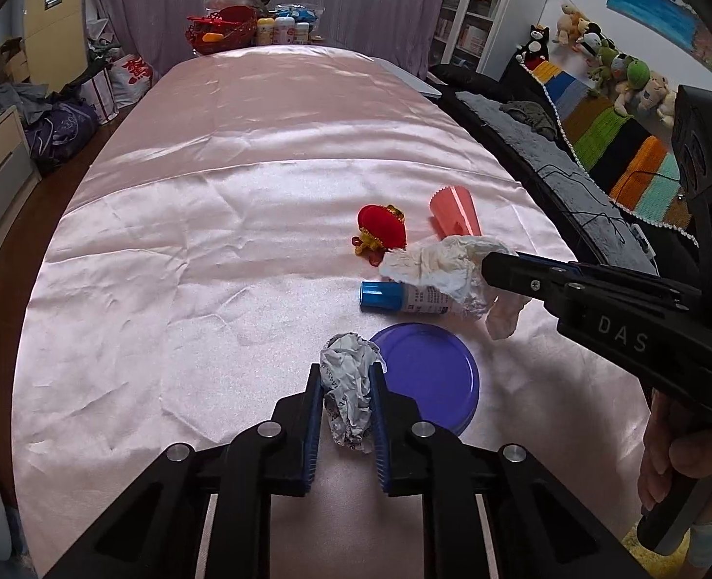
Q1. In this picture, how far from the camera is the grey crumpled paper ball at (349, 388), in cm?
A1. The camera is 11.5 cm from the grey crumpled paper ball at (349, 388).

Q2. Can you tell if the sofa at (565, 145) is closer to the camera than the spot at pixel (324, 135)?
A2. Nope.

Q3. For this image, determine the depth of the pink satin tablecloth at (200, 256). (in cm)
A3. Its depth is about 18.6 cm.

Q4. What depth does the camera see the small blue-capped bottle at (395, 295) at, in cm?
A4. It's roughly 17.8 cm from the lens.

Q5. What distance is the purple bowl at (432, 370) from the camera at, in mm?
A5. Its depth is about 154 mm.

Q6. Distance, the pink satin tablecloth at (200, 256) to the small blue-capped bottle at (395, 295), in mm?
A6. About 133 mm.

